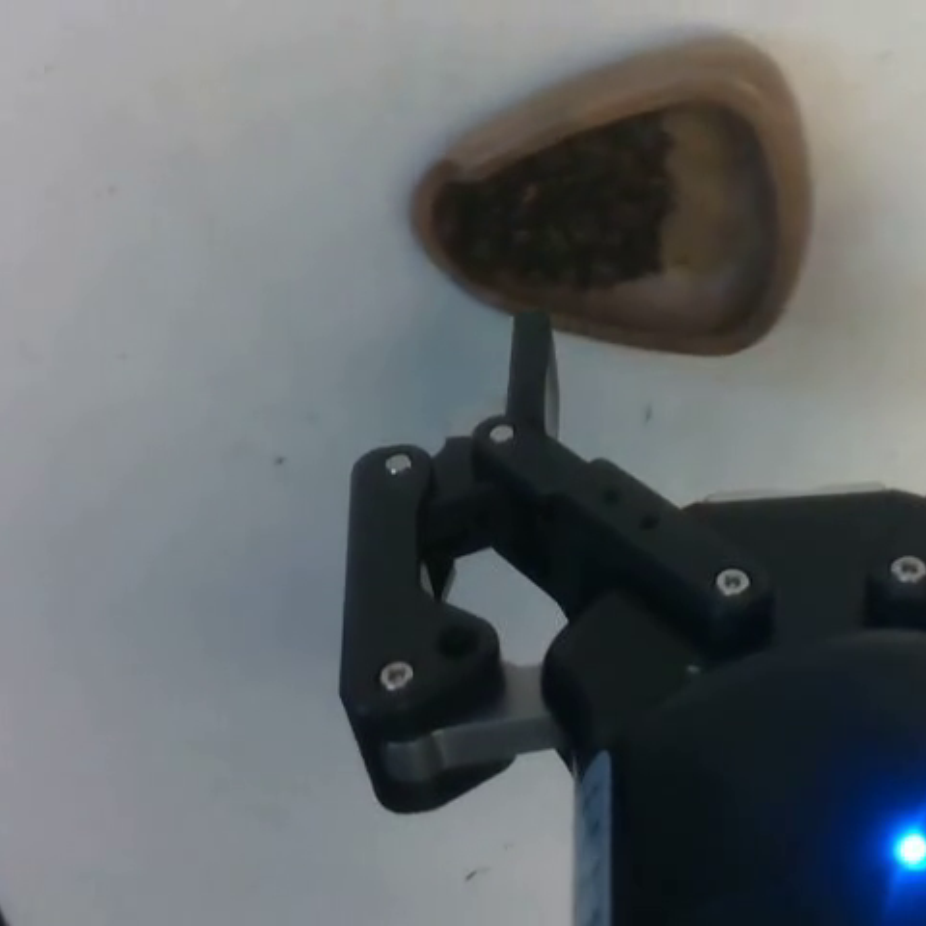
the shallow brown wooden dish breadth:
9.8 cm
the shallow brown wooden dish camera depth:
29.4 cm
